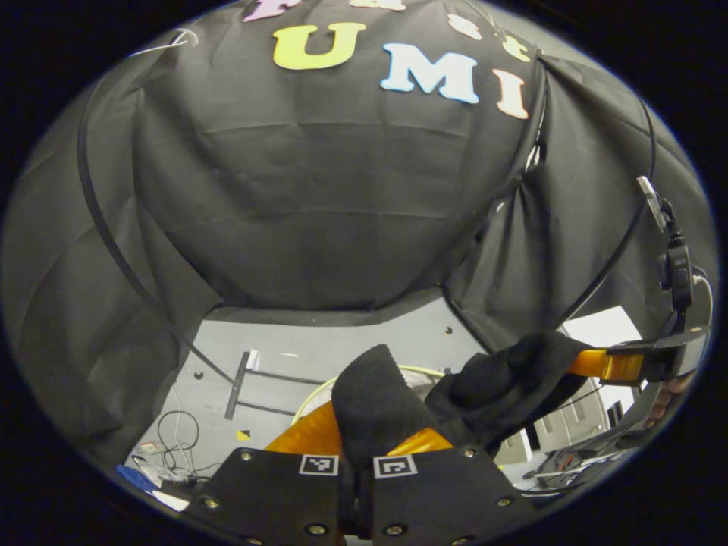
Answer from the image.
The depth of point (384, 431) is 83 millimetres.
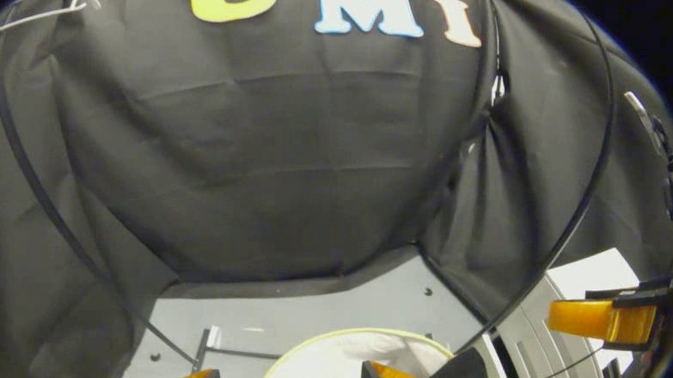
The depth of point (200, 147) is 762 millimetres.
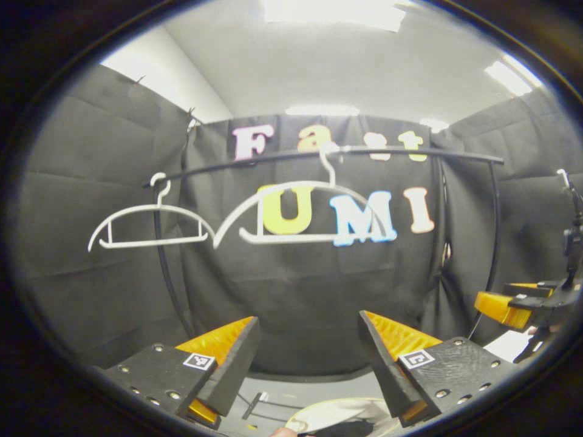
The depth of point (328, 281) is 865 millimetres.
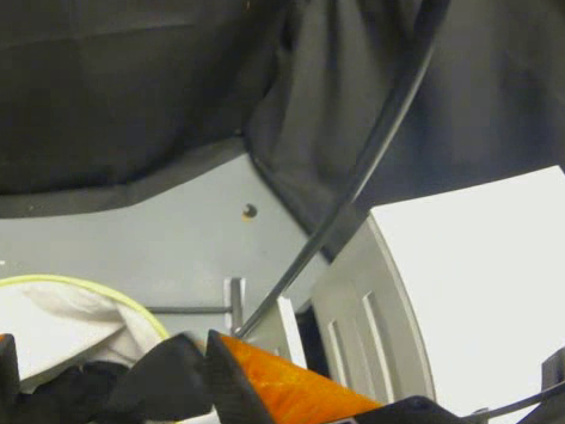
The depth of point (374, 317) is 463 millimetres.
